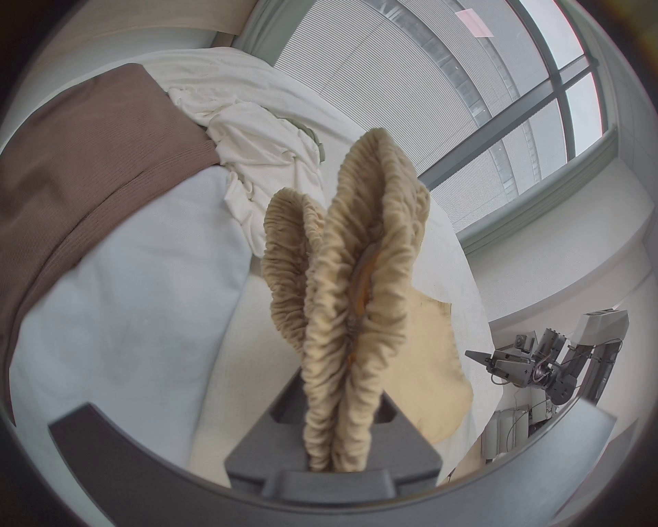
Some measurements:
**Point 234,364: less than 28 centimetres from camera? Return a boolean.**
True

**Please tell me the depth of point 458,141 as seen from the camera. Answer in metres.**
~0.98 metres

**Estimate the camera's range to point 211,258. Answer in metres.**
~0.13 metres

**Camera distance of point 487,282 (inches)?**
~56 inches

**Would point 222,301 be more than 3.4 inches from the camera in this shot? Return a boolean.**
True

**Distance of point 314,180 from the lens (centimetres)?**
~22 centimetres

